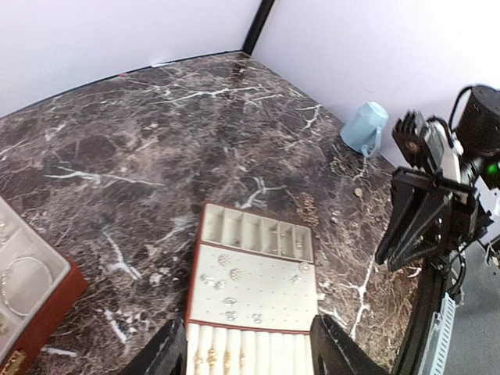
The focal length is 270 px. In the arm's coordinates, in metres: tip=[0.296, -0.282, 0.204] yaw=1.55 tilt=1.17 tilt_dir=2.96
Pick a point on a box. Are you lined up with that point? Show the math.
Box: at (42, 284)
Going straight down, the gripper lands at: (182, 360)
Error right in the picture: about -0.160 m
Error up in the picture: about 0.045 m
Picture right, in the arm's axes = (cos(yaw), sin(yaw)) = (cos(1.55), sin(1.55)) = (0.021, 1.000)
Picture up, in the arm's axes = (-sin(yaw), cos(yaw)) = (-1.000, 0.021)
Move = error right * picture right + error up * picture up = -0.160 * (0.021, 1.000) + 0.045 * (-1.000, 0.021) = (-0.048, -0.159) m
Target = tip + move = (0.296, -0.282) + (-0.048, -0.159) = (0.248, -0.441) m
Distance to move = sqrt((-0.048)^2 + (-0.159)^2) = 0.166 m
Lined up (within 0.02 m)? 0.166 >= 0.02, so no
